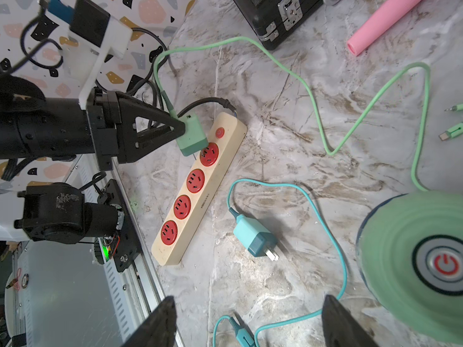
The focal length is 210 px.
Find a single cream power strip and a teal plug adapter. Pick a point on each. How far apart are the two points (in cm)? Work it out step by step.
Single cream power strip: at (164, 254), depth ~ 33.7 cm
Teal plug adapter: at (254, 239), depth ~ 24.8 cm
Offset across the image ~ 14.9 cm
Depth offset = 33.7 - 24.8 = 8.9 cm
Distance = sqrt(offset across the image**2 + depth offset**2) = sqrt(14.9**2 + 8.9**2) = 17.4 cm
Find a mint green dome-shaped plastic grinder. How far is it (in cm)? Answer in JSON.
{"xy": [451, 270], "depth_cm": 11.1}
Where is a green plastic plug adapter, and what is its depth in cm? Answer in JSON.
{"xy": [192, 137], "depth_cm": 29.7}
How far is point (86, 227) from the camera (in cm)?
38.6
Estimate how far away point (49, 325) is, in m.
0.520
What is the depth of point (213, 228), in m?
0.334
